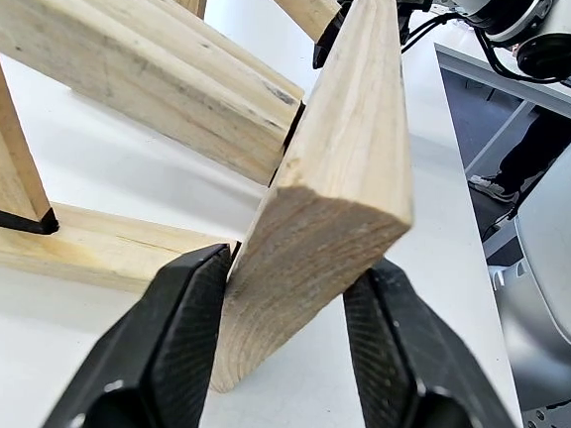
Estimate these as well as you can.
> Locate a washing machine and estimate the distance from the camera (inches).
Not in the image.
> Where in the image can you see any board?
(341, 163)
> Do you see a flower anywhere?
No.
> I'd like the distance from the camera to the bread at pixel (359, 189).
No bread visible.
